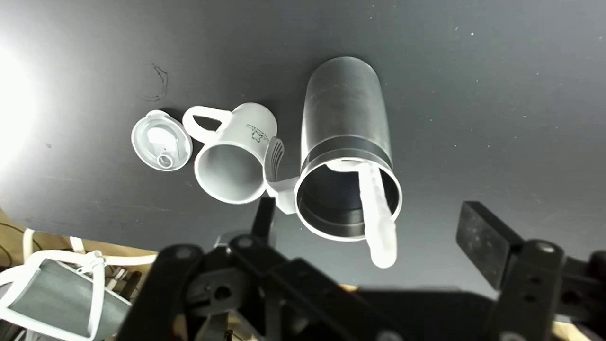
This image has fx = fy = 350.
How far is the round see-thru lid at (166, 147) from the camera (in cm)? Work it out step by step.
True size ≈ 8.8 cm
Edges: (139, 120), (184, 165)
Size in the image = √((184 - 139)² + (165 - 120)²) = 64 px
Distance from the camera = focal length × true size / size in the image = 350 × 8.8 / 64 = 48.1 cm
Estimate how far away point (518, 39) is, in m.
0.409
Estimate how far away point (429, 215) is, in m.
0.569
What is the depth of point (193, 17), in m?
0.422
